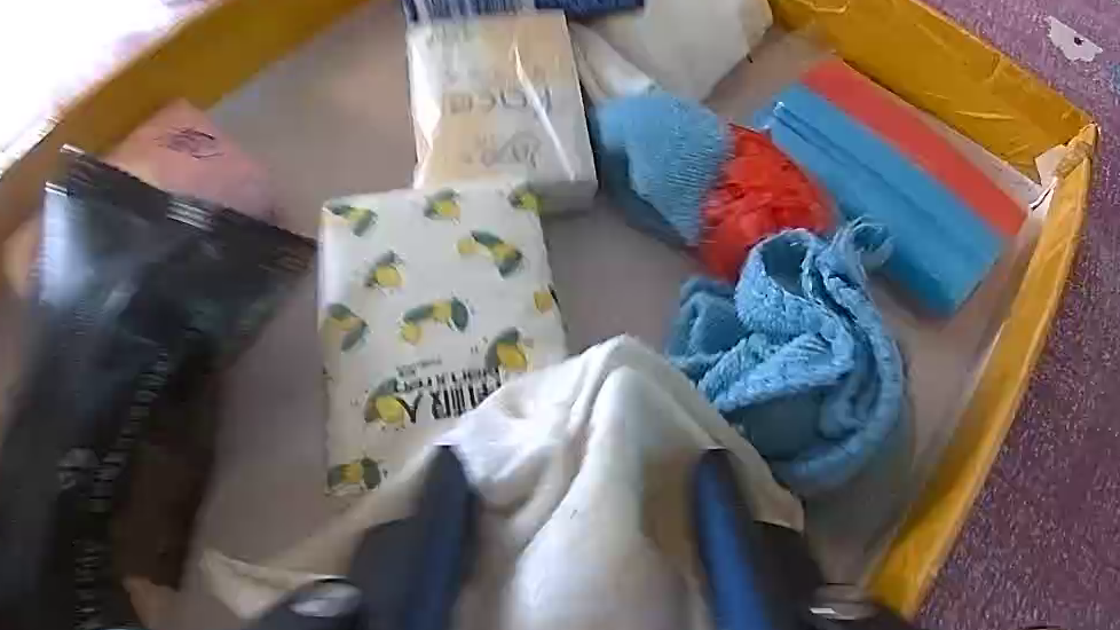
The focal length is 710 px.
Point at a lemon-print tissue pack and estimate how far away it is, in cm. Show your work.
Position in the image: (439, 301)
Opposite edges: (321, 342), (562, 330)
Span in pixels = sqrt((562 - 321)^2 + (342 - 330)^2) = 241 px
Real span ≈ 5.1 cm
Distance from the camera = focal length * real span / span in pixels = 710 * 5.1 / 241 = 15.0 cm
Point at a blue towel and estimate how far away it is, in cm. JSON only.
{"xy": [795, 359], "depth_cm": 12.7}
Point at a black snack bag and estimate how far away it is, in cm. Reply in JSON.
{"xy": [152, 285], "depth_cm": 12.6}
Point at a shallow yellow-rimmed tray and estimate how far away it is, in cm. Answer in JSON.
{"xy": [904, 42], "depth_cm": 19.8}
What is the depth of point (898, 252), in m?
0.167
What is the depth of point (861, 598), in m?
0.078
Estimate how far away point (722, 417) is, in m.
0.119
